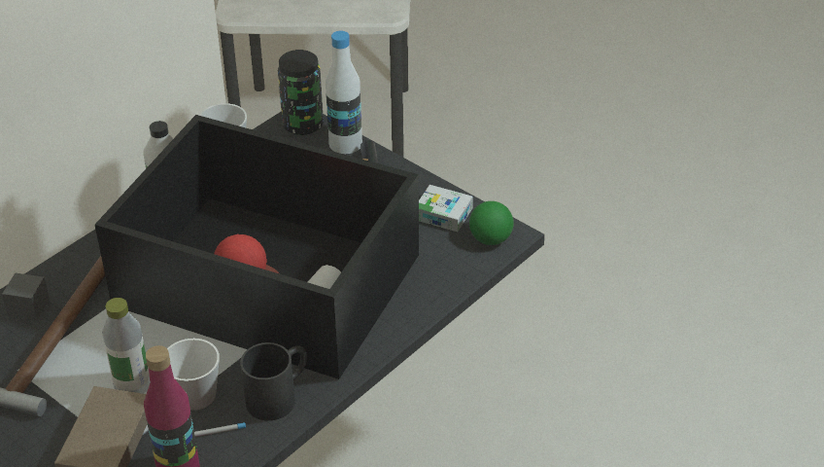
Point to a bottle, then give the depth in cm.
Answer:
(343,98), 242.6 cm

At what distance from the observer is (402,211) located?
7.100 ft

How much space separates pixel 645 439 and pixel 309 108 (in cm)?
95.3

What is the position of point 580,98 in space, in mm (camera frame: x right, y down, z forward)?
(441, -352, 3662)

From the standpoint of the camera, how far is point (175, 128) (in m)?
2.75

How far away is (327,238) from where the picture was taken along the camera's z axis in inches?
91.61

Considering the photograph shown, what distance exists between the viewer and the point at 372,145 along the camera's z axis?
2480mm

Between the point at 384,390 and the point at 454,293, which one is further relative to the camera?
the point at 384,390

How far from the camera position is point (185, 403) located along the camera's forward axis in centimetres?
187.4

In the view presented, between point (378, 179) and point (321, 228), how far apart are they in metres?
0.18

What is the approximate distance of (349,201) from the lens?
227.0cm

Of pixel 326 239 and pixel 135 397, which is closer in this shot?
pixel 135 397

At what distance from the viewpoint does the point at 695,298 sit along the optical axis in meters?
3.10

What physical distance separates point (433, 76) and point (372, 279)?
170.3 centimetres

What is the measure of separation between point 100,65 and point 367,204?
612 mm

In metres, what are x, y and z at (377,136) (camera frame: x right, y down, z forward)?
(-0.087, -0.245, 3.548)

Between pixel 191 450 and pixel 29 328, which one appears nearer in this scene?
pixel 191 450

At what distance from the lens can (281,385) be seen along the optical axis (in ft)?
6.56
